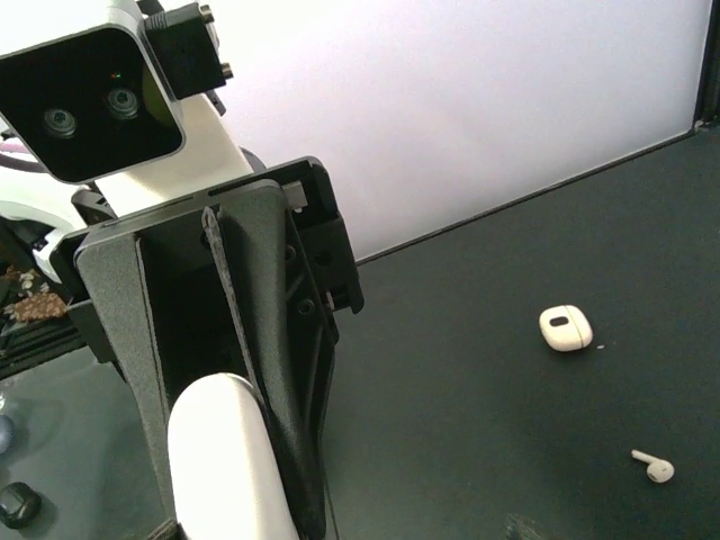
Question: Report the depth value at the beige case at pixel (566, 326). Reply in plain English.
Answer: Depth: 51.5 cm.

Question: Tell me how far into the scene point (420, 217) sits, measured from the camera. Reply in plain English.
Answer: 77.1 cm.

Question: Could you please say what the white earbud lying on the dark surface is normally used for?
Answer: It is normally worn in the ear to listen to audio.

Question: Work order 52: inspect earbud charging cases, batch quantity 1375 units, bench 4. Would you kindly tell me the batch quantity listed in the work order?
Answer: 1375 units

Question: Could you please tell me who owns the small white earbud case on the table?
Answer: I'm sorry, but I can't tell who owns the case from this photo.

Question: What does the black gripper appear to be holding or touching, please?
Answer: A smooth white object with a rounded end

